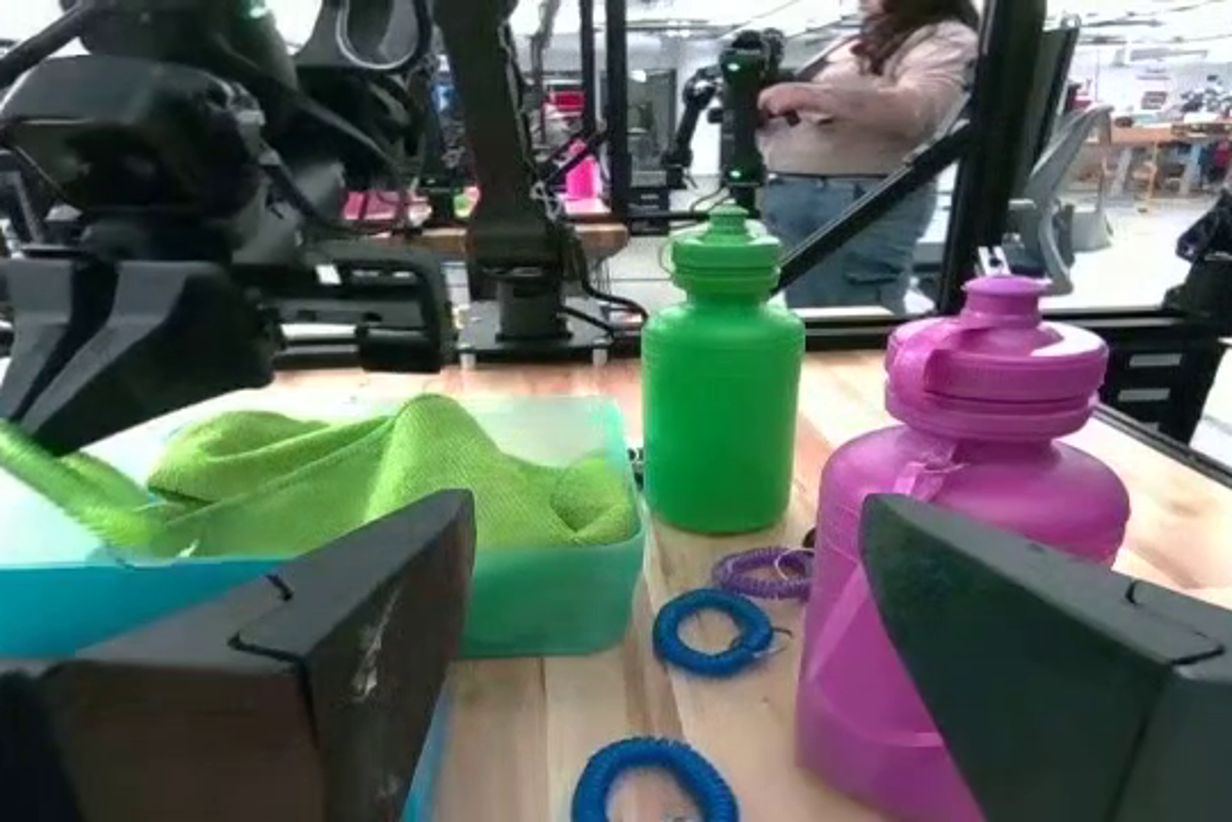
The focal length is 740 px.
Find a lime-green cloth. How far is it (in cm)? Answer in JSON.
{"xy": [270, 480], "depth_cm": 38.3}
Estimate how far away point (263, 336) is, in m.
0.265
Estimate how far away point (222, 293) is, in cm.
24.2
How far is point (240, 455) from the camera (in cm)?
38.9
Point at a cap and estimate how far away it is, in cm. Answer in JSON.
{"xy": [726, 254], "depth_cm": 38.4}
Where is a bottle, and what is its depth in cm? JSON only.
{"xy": [726, 341], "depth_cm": 38.1}
